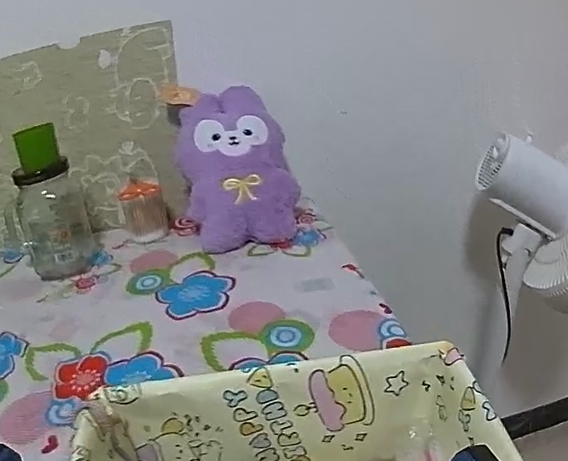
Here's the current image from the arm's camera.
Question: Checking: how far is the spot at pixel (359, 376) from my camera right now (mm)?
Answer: 253 millimetres

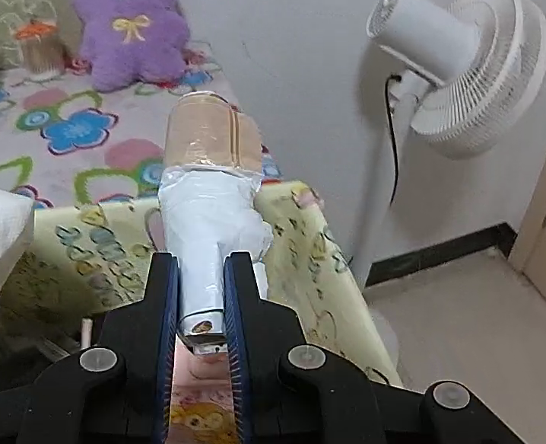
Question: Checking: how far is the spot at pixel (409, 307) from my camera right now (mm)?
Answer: 1207 millimetres

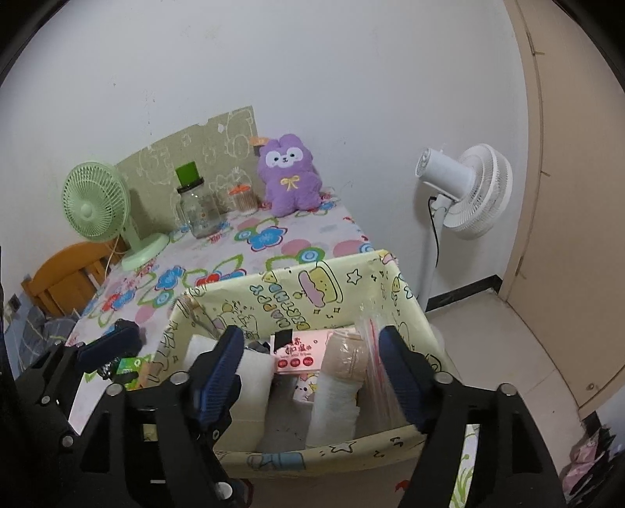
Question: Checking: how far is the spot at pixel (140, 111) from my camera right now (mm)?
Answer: 445 millimetres

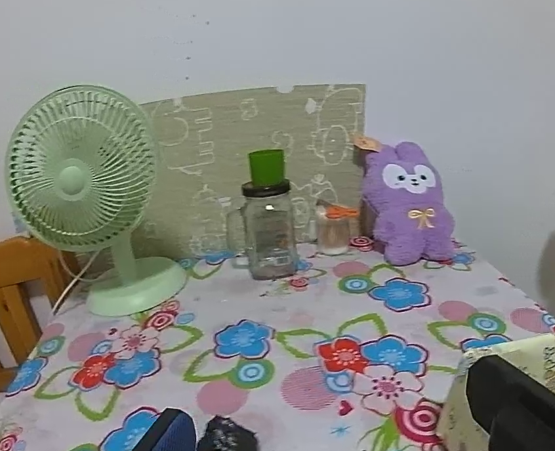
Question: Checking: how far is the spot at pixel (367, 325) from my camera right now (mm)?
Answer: 461 millimetres

